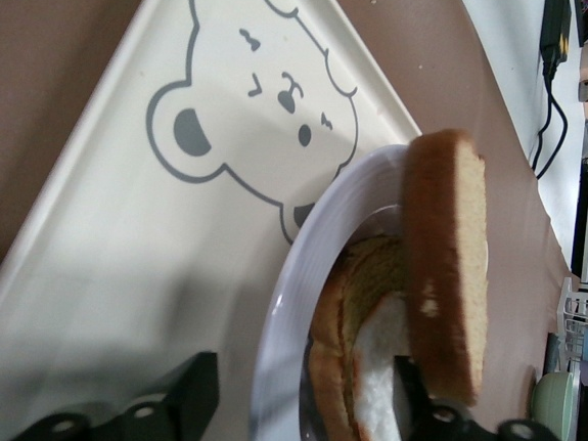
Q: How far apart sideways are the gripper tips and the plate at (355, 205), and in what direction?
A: 21 millimeters to the right.
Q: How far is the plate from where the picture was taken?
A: Maybe 173 millimeters.
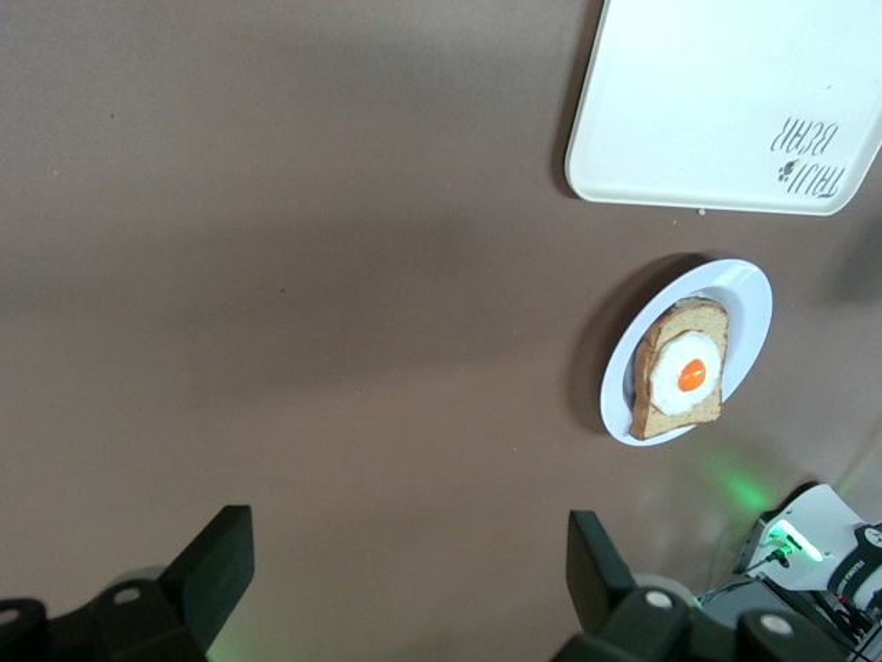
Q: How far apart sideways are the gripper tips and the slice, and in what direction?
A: 237 millimeters to the right.
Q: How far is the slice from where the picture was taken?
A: Maybe 541 millimeters.
